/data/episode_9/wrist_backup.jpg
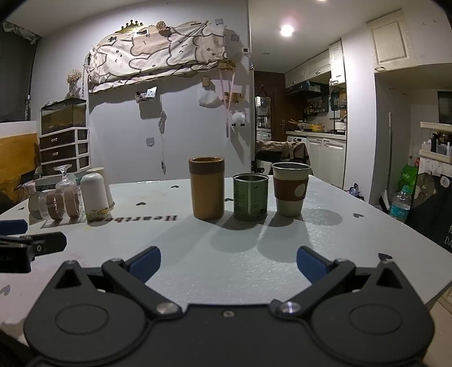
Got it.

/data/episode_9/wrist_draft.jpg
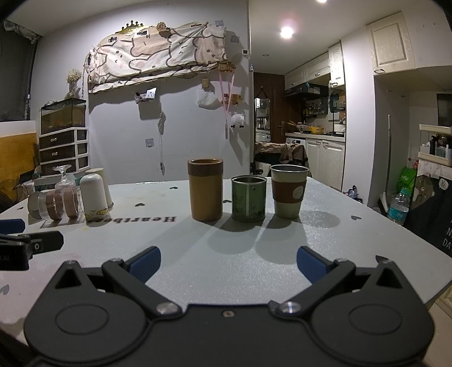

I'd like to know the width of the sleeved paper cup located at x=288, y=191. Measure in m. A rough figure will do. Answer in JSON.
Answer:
{"answer_m": 0.07}
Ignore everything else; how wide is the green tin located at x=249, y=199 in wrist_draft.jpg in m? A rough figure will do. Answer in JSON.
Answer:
{"answer_m": 0.07}
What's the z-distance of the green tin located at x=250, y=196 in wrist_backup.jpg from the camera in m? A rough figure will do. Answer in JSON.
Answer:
{"answer_m": 0.40}
